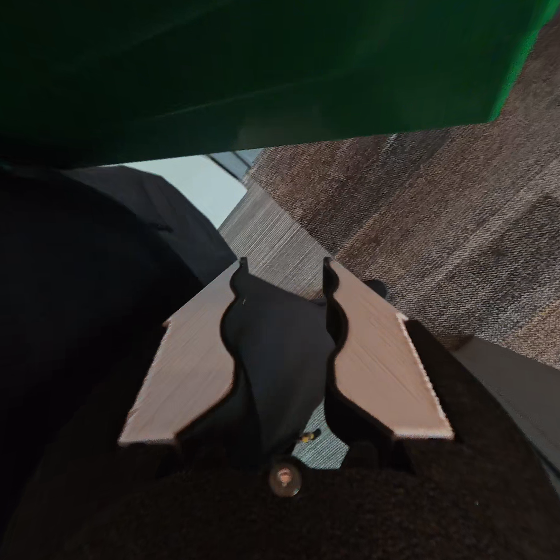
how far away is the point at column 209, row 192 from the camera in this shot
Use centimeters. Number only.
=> 98
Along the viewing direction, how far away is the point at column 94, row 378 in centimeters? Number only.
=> 12
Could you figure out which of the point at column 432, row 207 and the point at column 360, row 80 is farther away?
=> point at column 432, row 207
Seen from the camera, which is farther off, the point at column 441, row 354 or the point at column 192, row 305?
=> point at column 192, row 305
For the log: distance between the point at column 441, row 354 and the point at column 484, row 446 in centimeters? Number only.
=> 3
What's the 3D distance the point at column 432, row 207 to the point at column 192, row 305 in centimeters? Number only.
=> 92
